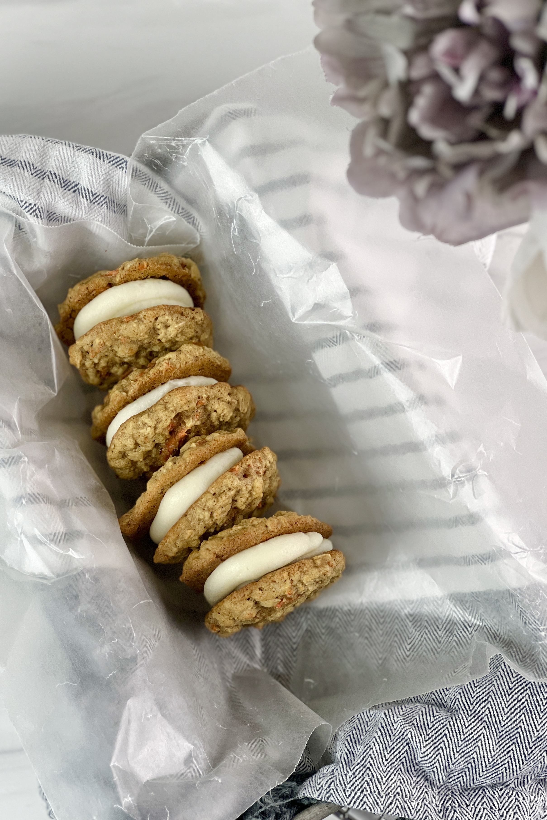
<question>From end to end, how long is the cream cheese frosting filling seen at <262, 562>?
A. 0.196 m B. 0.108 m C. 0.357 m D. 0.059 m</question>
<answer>D. 0.059 m</answer>
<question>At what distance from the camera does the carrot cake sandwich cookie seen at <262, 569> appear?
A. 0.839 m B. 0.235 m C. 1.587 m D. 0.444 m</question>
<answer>D. 0.444 m</answer>
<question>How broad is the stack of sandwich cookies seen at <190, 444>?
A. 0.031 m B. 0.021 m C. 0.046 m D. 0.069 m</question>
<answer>D. 0.069 m</answer>
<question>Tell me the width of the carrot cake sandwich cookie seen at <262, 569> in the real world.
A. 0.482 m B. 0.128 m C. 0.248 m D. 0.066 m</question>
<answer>D. 0.066 m</answer>
